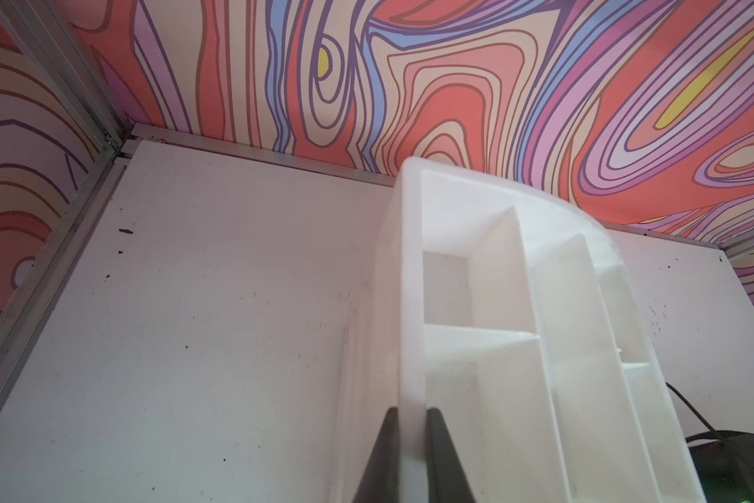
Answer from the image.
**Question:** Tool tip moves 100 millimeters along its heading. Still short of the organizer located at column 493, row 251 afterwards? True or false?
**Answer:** False.

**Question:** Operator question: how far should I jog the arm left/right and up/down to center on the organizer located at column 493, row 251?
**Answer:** Right by 45 millimeters, up by 18 millimeters.

